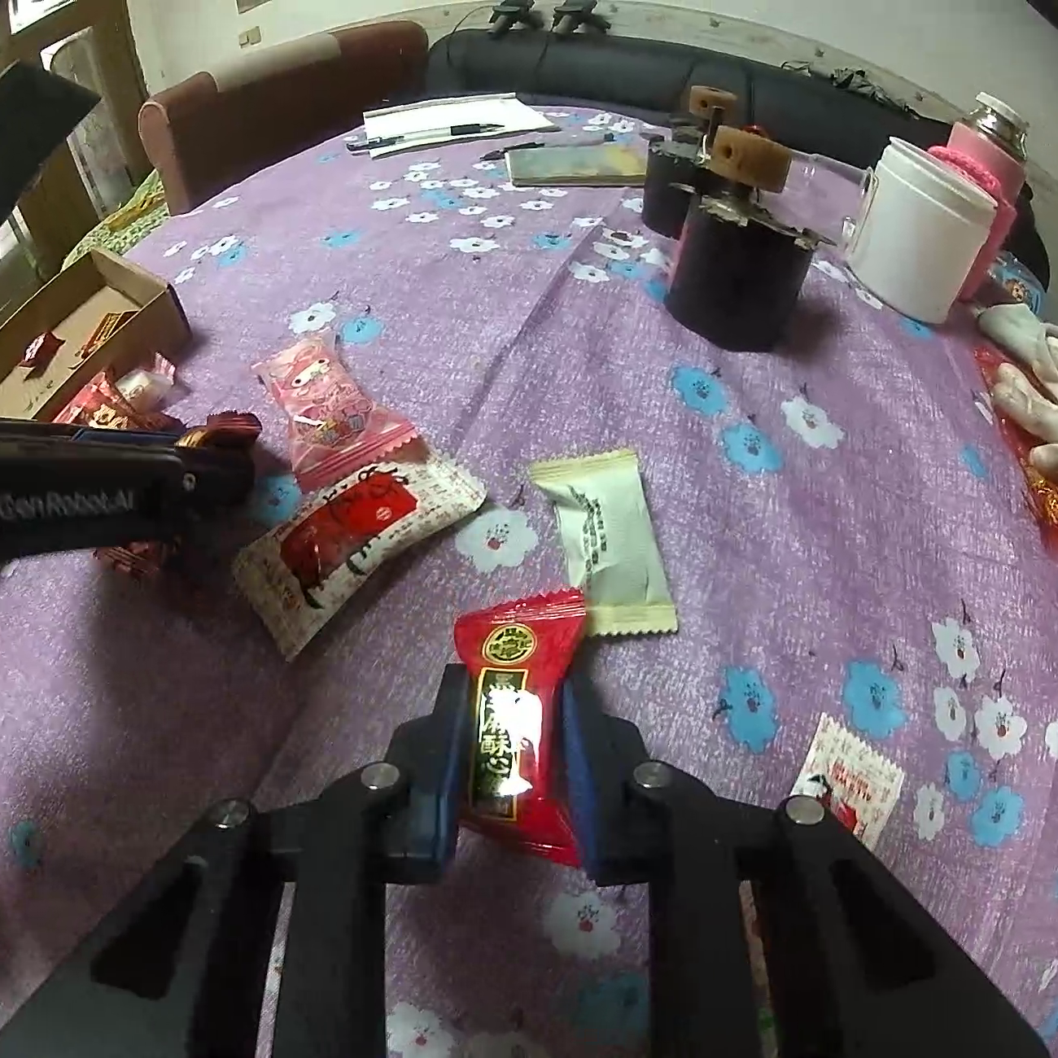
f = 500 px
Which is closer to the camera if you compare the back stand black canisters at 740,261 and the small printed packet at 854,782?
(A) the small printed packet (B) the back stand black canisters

A

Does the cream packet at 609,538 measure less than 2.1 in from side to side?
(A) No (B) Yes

B

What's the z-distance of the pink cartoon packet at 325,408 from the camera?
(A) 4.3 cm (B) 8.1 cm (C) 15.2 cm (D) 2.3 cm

C

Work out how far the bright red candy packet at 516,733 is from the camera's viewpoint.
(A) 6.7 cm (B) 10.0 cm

B

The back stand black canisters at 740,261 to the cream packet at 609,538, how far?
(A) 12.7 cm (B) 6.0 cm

A

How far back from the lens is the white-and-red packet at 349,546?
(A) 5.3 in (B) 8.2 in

A

